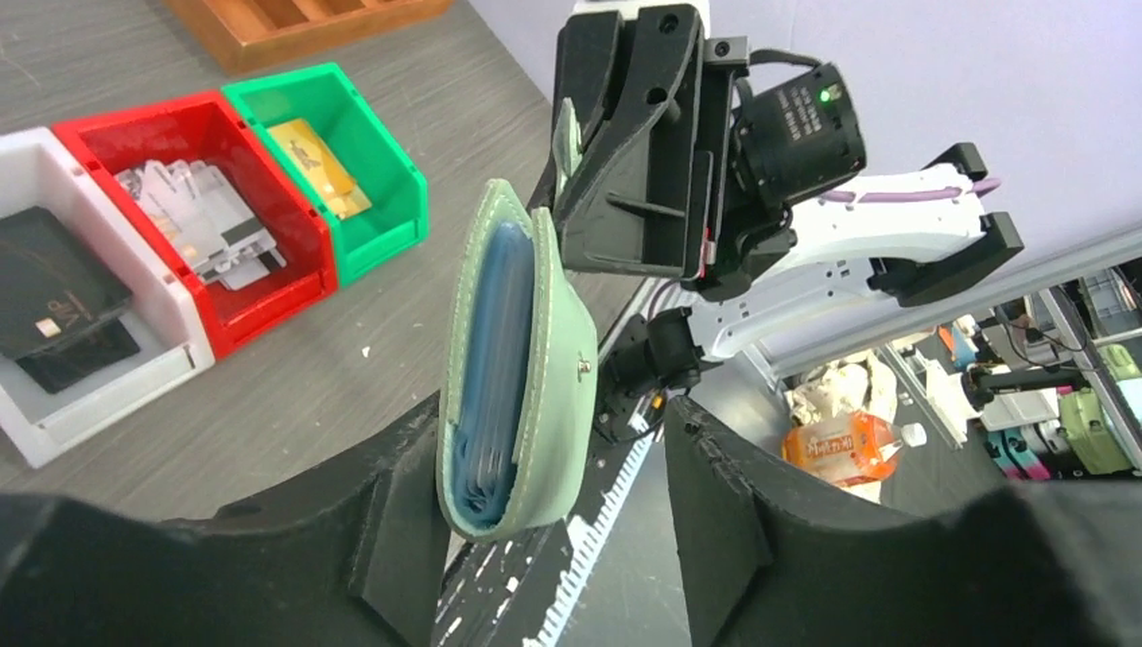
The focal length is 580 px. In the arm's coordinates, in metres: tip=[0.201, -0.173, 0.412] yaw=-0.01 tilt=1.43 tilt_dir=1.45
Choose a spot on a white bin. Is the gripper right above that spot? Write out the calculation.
White bin: at (49, 423)
Where the gripper would land: (561, 396)
Gap right in the picture ≈ -0.131 m
Gap up in the picture ≈ 0.065 m, after correcting for the viewing angle (in raw pixels, the point is below the landing spot)
Picture right, in the arm's axes = (cos(yaw), sin(yaw)) = (cos(-0.01), sin(-0.01)) = (1.000, -0.010)
Picture up, in the arm's axes = (-sin(yaw), cos(yaw)) = (0.010, 1.000)
Move = gap right × picture right + gap up × picture up = -0.131 × (1.000, -0.010) + 0.065 × (0.010, 1.000) = (-0.130, 0.066) m
Goal = tip + move = (0.201, -0.173) + (-0.130, 0.066) = (0.071, -0.107) m
Distance to move = √((-0.130)² + 0.066²) = 0.146 m
Lined up (within 0.02 m)? 0.146 ≥ 0.02, so no
